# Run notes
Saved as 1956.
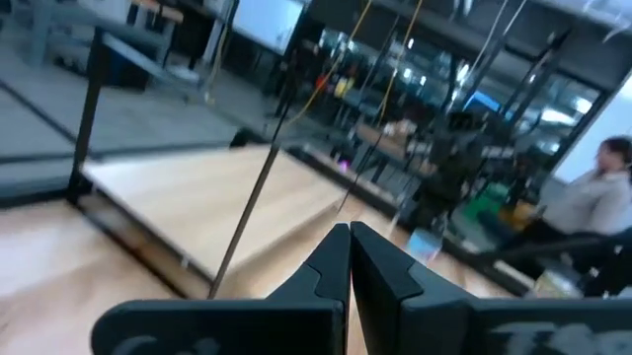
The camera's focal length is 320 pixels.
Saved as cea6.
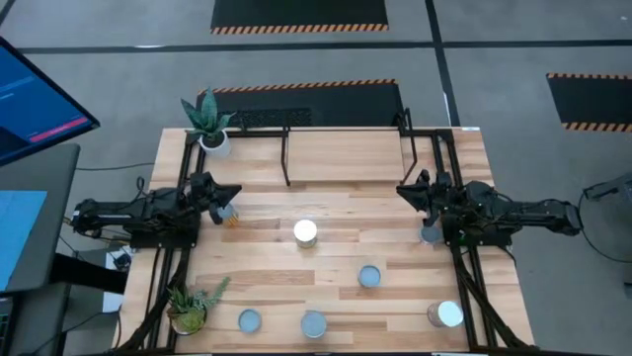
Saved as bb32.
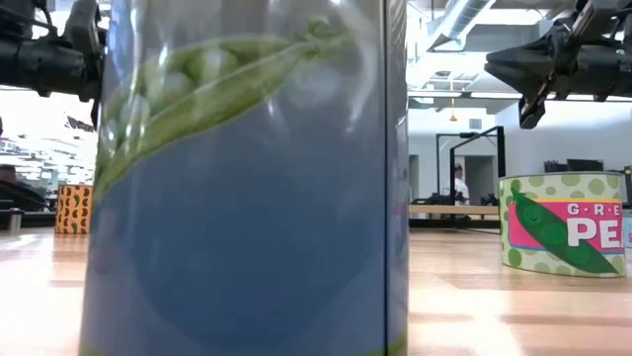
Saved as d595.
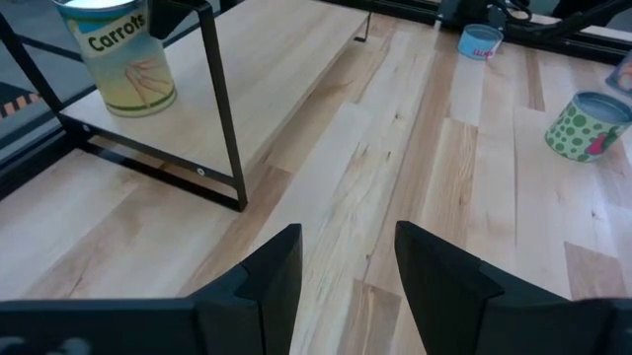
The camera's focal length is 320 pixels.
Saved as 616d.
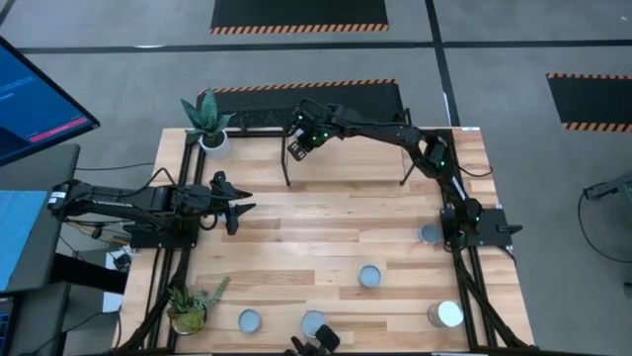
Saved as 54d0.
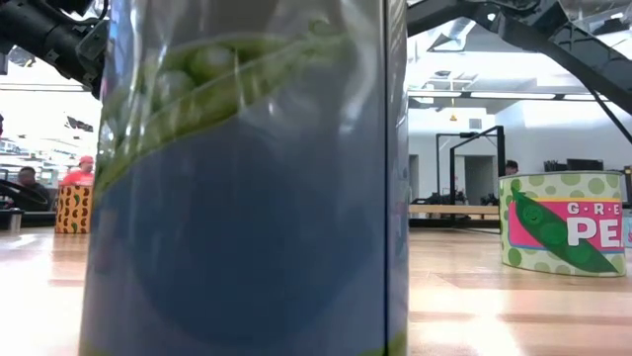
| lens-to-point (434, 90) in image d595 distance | 1.5 feet |
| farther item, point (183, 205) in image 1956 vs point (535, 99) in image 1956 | Point (535, 99) in image 1956 |
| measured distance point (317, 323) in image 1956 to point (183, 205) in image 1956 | 1.2 feet |
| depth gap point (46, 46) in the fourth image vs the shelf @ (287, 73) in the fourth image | 5.9 feet |
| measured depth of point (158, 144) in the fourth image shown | 0.9 feet |
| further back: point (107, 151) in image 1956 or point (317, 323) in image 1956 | Point (107, 151) in image 1956 |
